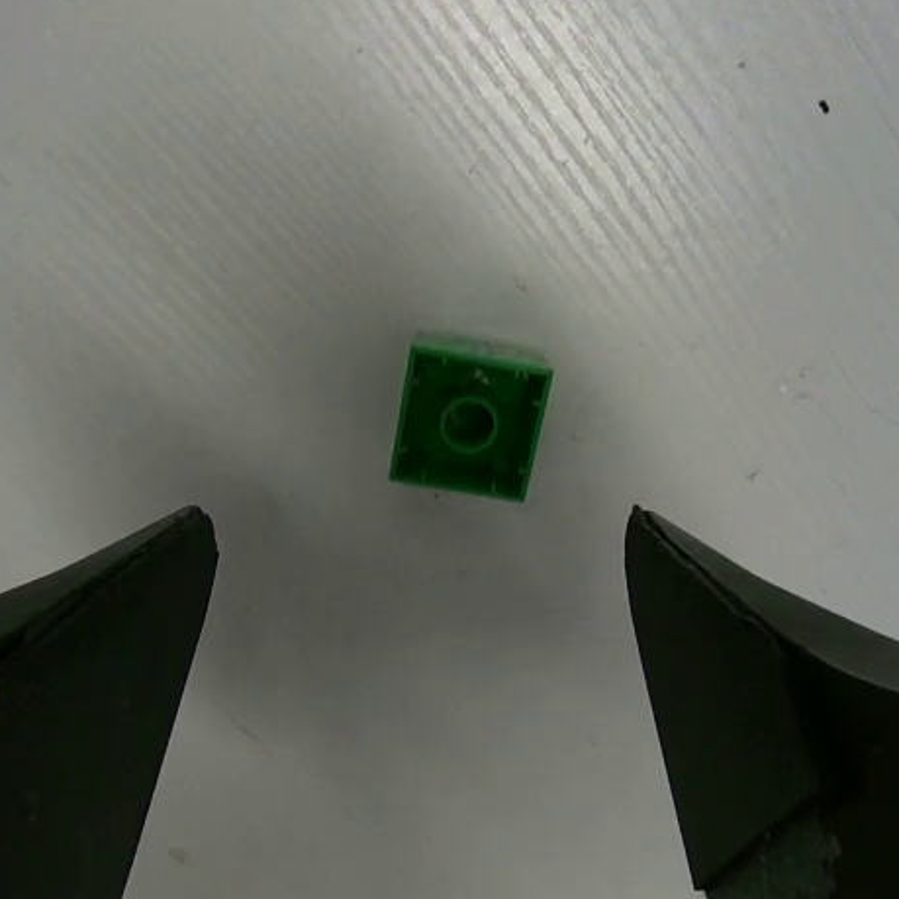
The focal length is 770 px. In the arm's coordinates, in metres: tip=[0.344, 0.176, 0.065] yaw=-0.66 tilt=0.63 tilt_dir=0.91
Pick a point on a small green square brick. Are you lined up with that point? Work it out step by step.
Small green square brick: at (474, 394)
Where the gripper would land, going straight down: (423, 483)
Error right in the image ≈ 0.011 m
Error up in the image ≈ 0.020 m
Image right, in the arm's axes = (cos(yaw), sin(yaw)) = (cos(-0.66), sin(-0.66)) = (0.790, -0.613)
Image up, in the arm's axes = (-sin(yaw), cos(yaw)) = (0.613, 0.790)
Move = error right · image right + error up · image up = 0.011 · (0.790, -0.613) + 0.020 · (0.613, 0.790) = (0.021, 0.009) m
Goal = tip + move = (0.344, 0.176) + (0.021, 0.009) = (0.365, 0.185) m
Length of the move = √(0.021² + 0.009²) = 0.023 m
Lined up (within 0.02 m)? 0.023 ≥ 0.02, so no
